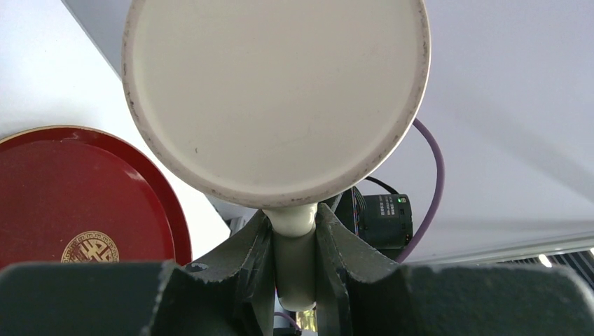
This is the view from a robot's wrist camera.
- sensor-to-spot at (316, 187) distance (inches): 3.5
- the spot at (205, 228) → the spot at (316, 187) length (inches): 20.7
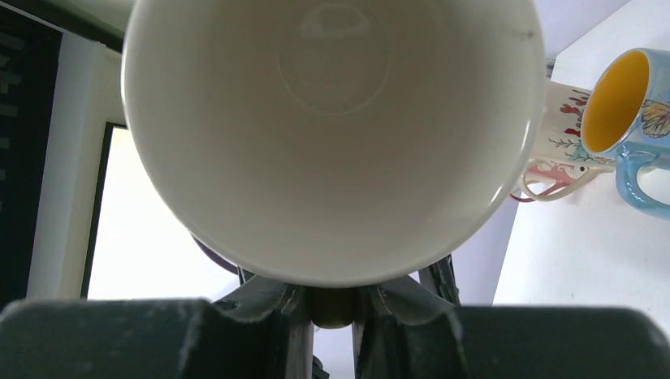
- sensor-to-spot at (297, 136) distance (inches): 4.1
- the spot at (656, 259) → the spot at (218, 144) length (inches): 17.2
